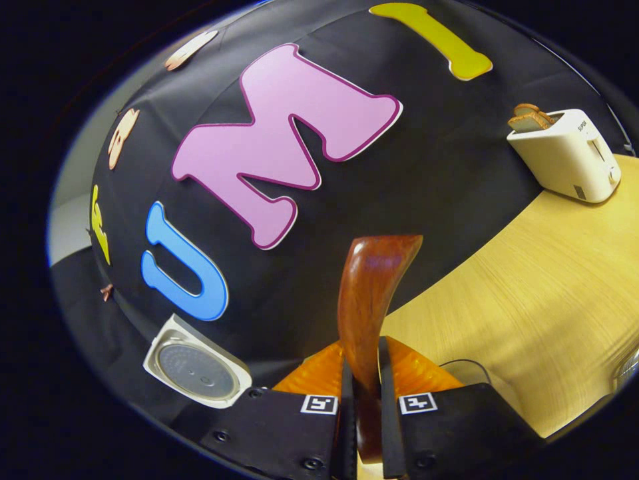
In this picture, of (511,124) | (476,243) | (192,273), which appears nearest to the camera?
(511,124)

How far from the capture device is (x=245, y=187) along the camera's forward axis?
1.161 ft

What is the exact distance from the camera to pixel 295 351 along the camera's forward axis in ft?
1.937

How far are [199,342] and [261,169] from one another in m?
0.373

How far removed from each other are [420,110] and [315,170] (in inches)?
8.21

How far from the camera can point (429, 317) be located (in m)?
0.374

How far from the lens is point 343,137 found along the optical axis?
29.4 centimetres

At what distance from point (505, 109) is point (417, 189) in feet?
0.930

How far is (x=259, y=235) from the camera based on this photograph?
15.54 inches

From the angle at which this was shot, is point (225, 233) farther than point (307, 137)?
Yes

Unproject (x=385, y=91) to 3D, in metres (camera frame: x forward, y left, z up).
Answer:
(0.249, -0.087, 0.270)

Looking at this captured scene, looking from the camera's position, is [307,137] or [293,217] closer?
[307,137]

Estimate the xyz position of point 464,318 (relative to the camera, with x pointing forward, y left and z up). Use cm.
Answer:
(28.9, -24.9, -16.0)

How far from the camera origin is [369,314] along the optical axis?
0.086 m

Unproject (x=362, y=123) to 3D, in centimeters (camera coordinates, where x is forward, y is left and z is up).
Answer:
(27.9, -5.6, 20.4)

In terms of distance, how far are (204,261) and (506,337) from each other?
0.588m

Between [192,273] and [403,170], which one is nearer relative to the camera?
[403,170]

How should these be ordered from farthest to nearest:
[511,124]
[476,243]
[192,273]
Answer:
[192,273] > [476,243] > [511,124]

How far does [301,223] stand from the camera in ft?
1.242

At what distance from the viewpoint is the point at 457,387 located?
0.186ft

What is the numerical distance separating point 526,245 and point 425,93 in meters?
0.364

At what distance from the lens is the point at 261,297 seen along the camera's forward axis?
471 mm

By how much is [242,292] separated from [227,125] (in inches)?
15.65
